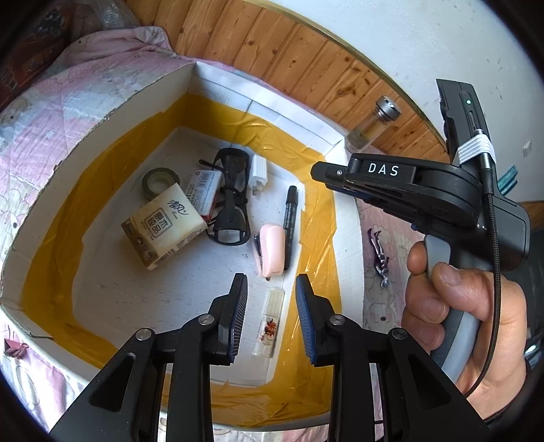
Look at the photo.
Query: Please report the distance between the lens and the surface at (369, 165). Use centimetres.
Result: 10.9 cm
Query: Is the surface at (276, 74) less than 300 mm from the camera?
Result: no
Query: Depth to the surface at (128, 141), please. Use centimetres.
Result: 15.3 cm
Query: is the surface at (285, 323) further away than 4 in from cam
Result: yes
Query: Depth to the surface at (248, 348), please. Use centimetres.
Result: 19.6 cm
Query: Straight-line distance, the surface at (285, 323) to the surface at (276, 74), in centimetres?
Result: 57.8 cm
